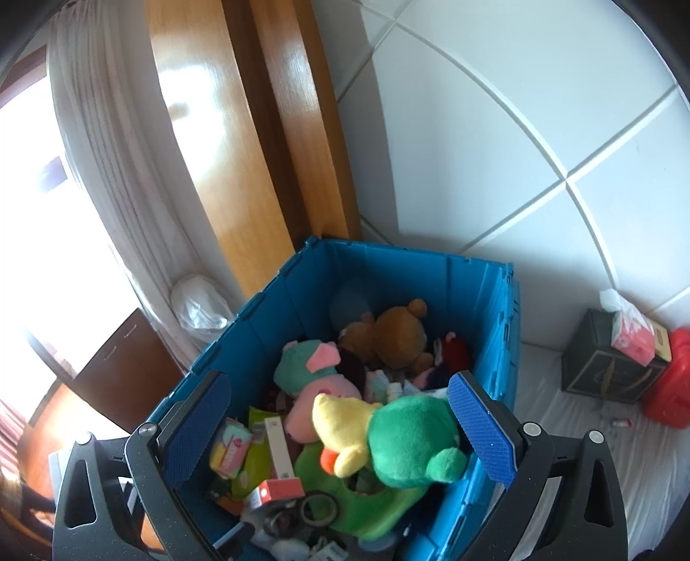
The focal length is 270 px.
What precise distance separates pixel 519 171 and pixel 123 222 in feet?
4.16

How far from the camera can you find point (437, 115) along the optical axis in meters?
0.38

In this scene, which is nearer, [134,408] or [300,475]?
[300,475]

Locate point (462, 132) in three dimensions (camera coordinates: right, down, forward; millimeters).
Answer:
(219, -291, 374)

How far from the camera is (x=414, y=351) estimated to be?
1.592ft

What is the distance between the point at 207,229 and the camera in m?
1.05

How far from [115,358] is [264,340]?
3.672 feet

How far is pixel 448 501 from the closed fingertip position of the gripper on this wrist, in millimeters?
233

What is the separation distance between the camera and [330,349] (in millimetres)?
396

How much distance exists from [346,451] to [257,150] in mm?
510

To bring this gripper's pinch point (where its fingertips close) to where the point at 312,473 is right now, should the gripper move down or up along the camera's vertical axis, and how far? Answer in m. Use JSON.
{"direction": "down", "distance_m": 0.200}

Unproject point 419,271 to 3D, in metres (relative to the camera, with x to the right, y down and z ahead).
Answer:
(0.149, -0.044, 0.480)

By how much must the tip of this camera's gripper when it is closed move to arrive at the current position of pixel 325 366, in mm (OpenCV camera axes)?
(-23, 71, 259)

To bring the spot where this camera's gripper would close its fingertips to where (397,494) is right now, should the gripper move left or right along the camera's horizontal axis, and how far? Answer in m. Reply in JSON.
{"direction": "right", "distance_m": 0.073}

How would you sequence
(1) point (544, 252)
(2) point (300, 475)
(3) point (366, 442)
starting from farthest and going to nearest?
(1) point (544, 252) > (2) point (300, 475) > (3) point (366, 442)

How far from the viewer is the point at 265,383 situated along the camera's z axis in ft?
1.49

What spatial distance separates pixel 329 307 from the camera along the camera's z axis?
60.2 centimetres

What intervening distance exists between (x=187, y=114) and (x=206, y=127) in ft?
0.27

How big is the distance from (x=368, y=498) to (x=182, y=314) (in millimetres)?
1069

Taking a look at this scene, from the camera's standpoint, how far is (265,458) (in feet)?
1.06

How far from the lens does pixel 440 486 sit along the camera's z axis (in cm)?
24.8

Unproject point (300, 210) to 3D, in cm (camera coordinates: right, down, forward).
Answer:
(-8.6, -18.1, 54.9)

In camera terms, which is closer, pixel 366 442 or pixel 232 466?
pixel 366 442

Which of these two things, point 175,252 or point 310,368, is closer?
point 310,368

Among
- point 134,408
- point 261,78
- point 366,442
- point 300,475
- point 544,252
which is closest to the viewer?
point 366,442

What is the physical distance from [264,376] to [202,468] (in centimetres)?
21.1

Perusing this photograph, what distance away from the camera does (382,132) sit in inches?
17.74
